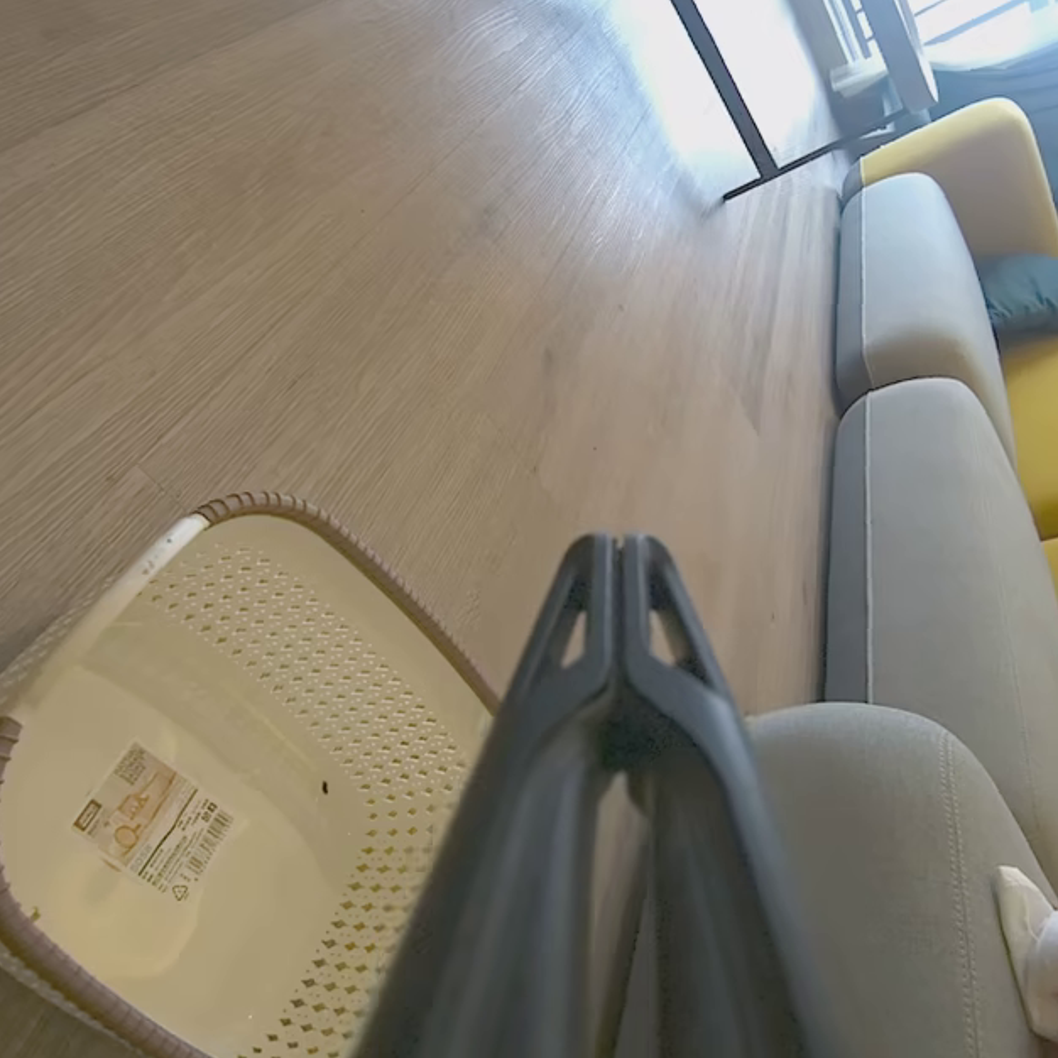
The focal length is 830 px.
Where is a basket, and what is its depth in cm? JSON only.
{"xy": [179, 803], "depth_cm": 48.4}
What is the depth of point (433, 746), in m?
0.544
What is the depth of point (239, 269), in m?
0.652
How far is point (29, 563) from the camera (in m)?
0.461
